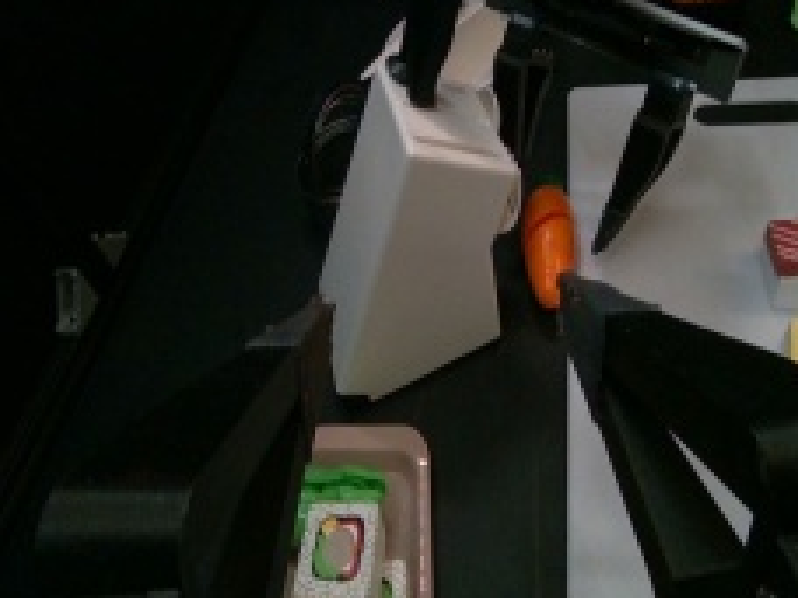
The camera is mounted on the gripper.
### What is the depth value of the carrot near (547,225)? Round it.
Close to 36 cm.

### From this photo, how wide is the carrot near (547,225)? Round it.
Around 3 cm across.

